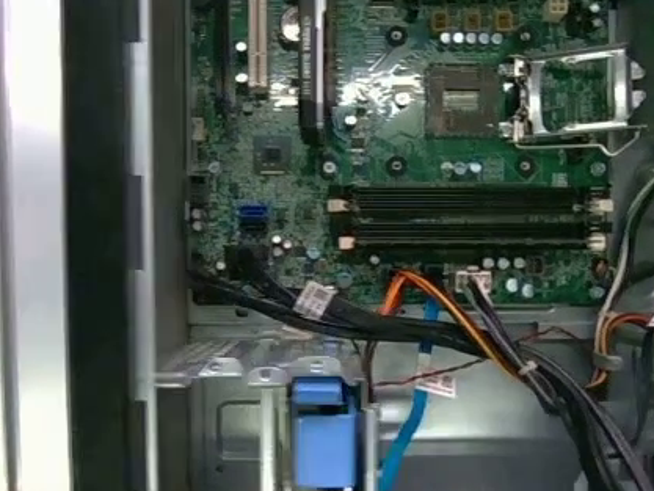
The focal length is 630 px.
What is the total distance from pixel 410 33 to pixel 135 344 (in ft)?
0.818

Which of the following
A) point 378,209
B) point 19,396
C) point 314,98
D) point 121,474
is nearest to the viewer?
point 121,474

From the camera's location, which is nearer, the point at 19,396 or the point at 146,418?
the point at 146,418

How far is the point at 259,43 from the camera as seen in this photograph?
35.5 cm

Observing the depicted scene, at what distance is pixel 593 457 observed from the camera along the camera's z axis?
0.265 m

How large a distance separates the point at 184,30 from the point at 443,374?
0.793ft

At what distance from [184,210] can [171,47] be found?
0.085m

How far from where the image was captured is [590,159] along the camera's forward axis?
365 millimetres

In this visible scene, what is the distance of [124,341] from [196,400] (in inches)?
6.99

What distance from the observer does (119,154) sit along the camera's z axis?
209 mm

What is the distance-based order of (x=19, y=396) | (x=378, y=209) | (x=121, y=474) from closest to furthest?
(x=121, y=474)
(x=378, y=209)
(x=19, y=396)

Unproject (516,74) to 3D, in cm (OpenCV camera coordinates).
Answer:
(11.0, -9.9, 36.4)

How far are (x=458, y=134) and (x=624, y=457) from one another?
0.194 meters

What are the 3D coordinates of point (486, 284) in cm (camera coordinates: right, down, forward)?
(8.8, 2.2, 33.8)

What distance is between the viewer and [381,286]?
0.361m

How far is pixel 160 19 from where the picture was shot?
0.290 meters

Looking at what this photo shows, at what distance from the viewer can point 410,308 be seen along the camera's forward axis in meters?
0.341

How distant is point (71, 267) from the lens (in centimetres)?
20.6

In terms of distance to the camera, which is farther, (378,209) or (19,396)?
(19,396)

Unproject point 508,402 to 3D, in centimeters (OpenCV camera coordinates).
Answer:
(11.3, 9.7, 37.7)

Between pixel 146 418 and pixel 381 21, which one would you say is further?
pixel 381 21

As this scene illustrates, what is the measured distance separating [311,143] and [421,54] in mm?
94

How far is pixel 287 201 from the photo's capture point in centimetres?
36.4
